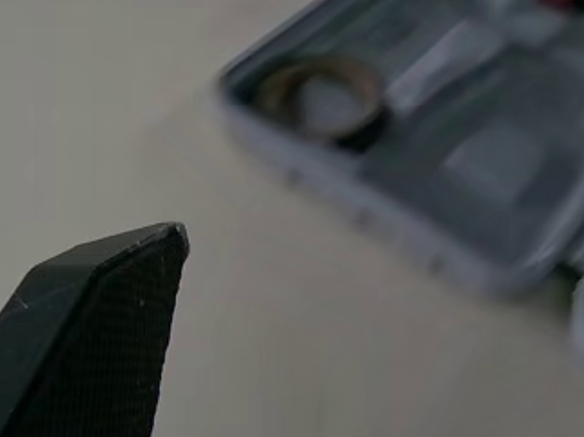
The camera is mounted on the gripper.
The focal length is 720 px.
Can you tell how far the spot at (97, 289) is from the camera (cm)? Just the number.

7.5

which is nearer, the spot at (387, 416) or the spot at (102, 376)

spot at (102, 376)

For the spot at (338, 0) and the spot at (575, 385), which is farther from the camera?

spot at (338, 0)

